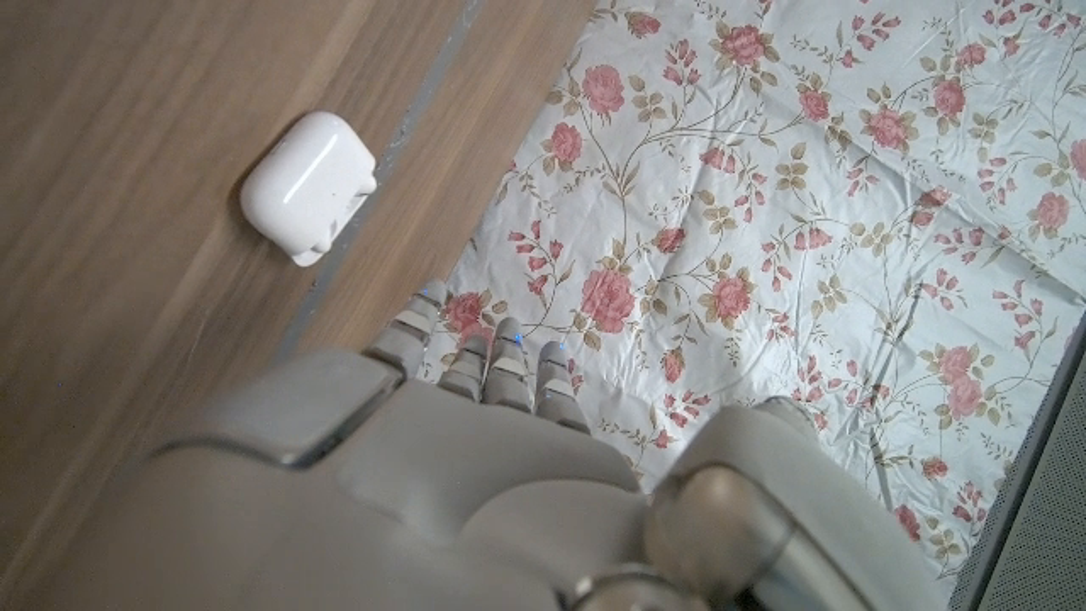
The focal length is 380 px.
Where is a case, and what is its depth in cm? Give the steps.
Pixel: (306, 187)
Endpoints: (266, 236), (357, 137)
Apparent size = sqrt((357 - 266)^2 + (236 - 137)^2) = 134 px
True size: about 5.8 cm
Depth = focal length * true size / apparent size = 380 * 5.8 / 134 = 16.4 cm
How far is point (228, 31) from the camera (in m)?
0.124
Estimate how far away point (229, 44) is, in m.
0.127
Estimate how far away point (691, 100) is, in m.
0.540
